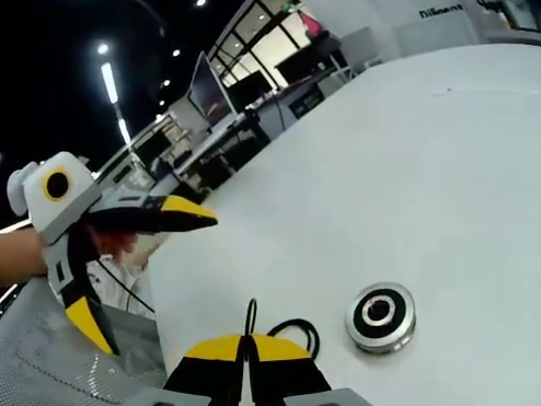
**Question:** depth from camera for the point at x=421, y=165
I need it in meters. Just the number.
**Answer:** 0.208

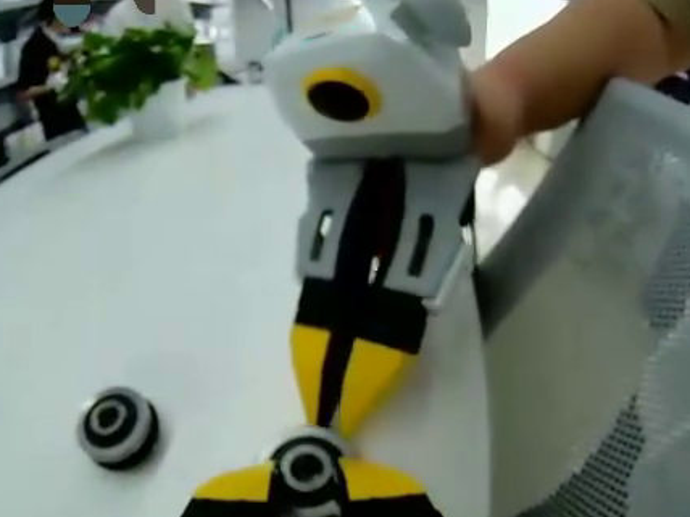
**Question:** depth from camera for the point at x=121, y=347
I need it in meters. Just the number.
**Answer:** 0.178

